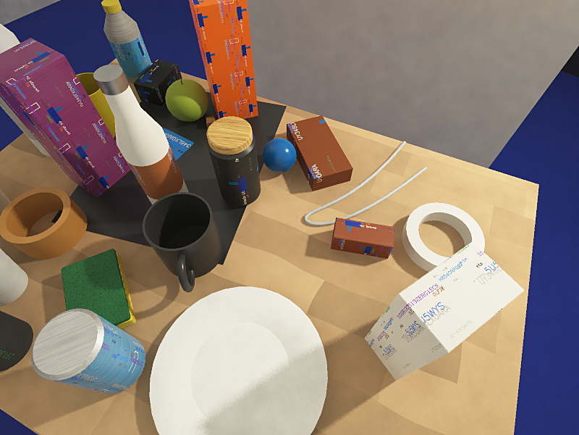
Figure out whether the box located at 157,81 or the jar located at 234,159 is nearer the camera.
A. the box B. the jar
B. the jar
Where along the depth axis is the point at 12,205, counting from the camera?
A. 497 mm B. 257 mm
A. 497 mm
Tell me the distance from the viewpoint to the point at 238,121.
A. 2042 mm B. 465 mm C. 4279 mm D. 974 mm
B. 465 mm
